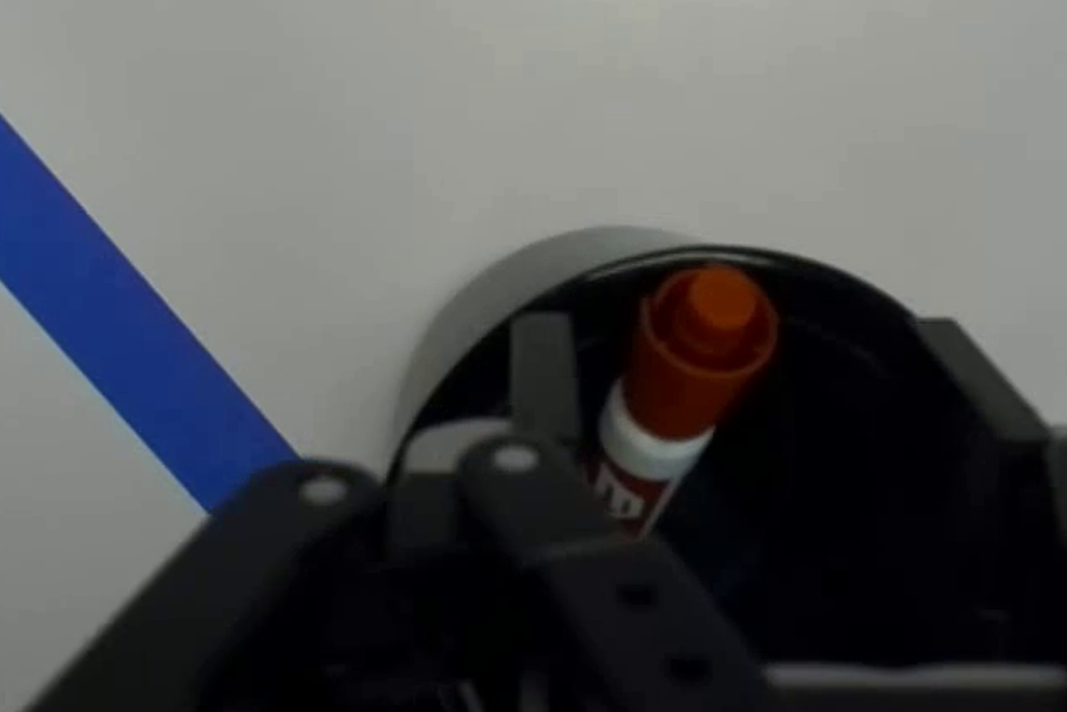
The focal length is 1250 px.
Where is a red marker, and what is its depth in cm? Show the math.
Location: (703, 343)
Edges: (628, 361), (716, 423)
Apparent size = √((716 − 628)² + (423 − 361)²) = 108 px
Physical size ≈ 1.6 cm
Distance = focal length × physical size ÷ apparent size = 1250 × 1.6 ÷ 108 = 18.5 cm
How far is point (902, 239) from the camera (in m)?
0.280
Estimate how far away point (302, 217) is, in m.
0.272
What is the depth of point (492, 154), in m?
0.273
